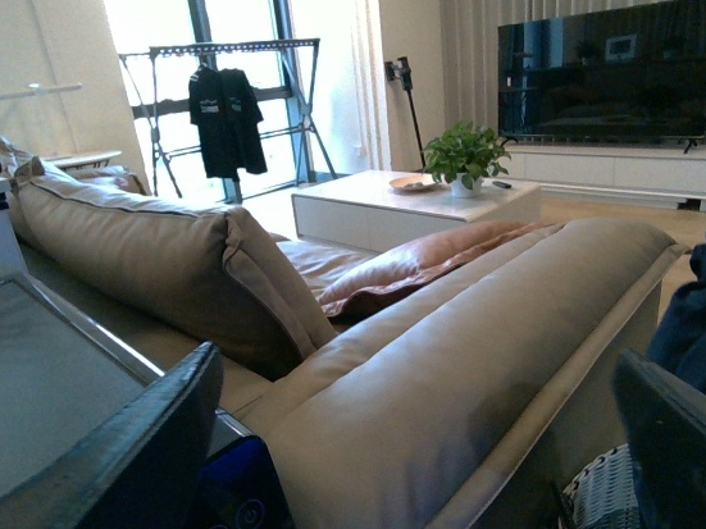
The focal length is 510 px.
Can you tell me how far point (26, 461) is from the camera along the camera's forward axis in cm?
32.2

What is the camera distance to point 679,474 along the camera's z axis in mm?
79

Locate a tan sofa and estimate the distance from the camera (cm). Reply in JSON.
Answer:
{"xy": [147, 254], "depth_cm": 72.9}

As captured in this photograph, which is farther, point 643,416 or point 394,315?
point 394,315

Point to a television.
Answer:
(611, 71)

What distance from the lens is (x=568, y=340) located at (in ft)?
2.280

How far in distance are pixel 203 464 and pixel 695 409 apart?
0.083 metres

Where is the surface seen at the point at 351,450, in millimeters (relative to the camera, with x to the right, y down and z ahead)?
(-1, 168, 461)

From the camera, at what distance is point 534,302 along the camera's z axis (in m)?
0.710

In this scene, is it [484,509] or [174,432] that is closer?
[174,432]

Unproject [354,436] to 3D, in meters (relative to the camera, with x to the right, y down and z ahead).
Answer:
(0.001, 0.160, 0.474)

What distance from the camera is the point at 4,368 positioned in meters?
0.442

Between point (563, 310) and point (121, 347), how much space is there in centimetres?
57.3

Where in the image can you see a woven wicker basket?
(601,510)

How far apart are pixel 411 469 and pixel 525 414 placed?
19.7 centimetres

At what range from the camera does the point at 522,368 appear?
614 mm

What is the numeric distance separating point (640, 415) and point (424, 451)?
41.8 cm

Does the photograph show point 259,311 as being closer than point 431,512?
No

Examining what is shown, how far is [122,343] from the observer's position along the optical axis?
1.460ft

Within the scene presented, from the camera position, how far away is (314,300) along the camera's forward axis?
2.674ft
